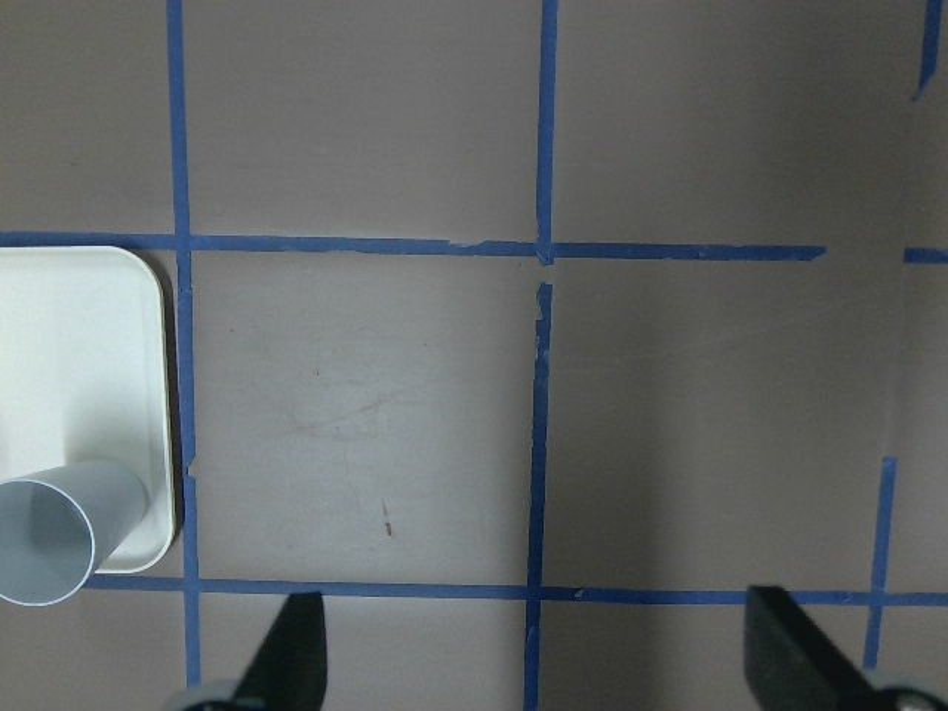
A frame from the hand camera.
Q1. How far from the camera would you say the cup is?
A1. 448 millimetres

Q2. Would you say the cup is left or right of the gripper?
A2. Left

